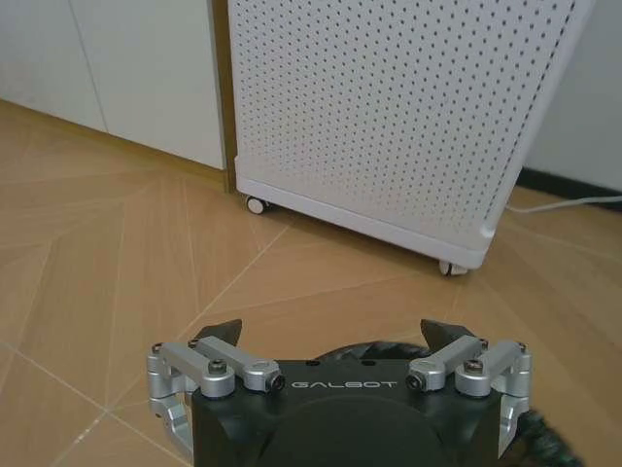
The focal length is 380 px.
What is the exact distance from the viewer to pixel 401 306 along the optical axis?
0.718 metres

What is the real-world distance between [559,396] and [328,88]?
2.044 ft

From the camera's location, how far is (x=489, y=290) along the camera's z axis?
76.2cm

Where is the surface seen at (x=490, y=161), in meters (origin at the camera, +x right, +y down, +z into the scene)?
(0.283, -0.125, 0.605)

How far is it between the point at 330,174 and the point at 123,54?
1.857 feet

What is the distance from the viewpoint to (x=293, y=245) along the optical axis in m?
0.831

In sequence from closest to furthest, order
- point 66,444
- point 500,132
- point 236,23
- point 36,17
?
point 66,444 → point 500,132 → point 236,23 → point 36,17

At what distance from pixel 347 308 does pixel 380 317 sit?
62 millimetres

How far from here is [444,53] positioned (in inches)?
21.62

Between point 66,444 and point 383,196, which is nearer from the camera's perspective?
point 66,444

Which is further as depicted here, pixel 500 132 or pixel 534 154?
pixel 534 154

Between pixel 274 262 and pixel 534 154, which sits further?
pixel 534 154

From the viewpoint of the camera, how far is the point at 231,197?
957 millimetres

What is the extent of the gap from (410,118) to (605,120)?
2.144 feet

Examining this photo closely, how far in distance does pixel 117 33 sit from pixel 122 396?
2.507ft

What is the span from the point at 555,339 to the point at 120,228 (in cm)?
89.9

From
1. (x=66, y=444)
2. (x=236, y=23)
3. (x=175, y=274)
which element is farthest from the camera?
(x=175, y=274)

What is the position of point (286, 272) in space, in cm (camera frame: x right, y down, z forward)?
(-5.2, 6.6, 76.6)

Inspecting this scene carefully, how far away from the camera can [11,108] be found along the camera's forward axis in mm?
1242

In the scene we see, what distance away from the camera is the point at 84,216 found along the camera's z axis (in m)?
0.871

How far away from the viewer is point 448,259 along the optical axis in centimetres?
73.3

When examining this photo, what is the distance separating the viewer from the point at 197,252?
795 mm

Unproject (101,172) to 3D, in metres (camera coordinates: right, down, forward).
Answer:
(-0.568, -0.181, 1.023)
